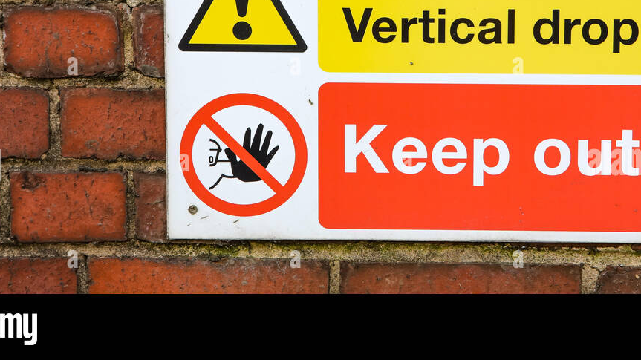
The red circle with slash at pixel (x=243, y=154) measures 0.11 metres across.
The longest visible dimension of the red brick at pixel (x=457, y=279) is 0.22 metres.
